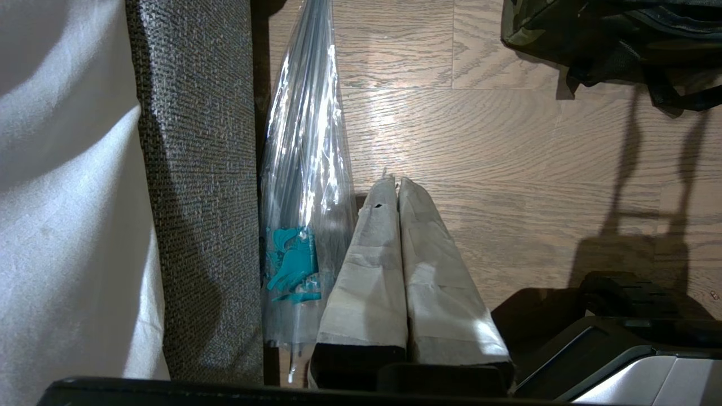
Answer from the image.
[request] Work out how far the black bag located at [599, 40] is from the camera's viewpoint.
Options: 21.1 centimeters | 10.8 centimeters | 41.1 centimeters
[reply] 41.1 centimeters
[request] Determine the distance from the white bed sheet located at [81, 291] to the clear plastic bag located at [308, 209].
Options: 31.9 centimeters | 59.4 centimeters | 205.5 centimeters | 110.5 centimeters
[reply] 31.9 centimeters
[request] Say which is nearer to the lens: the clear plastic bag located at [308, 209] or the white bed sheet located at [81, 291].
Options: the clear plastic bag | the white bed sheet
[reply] the white bed sheet
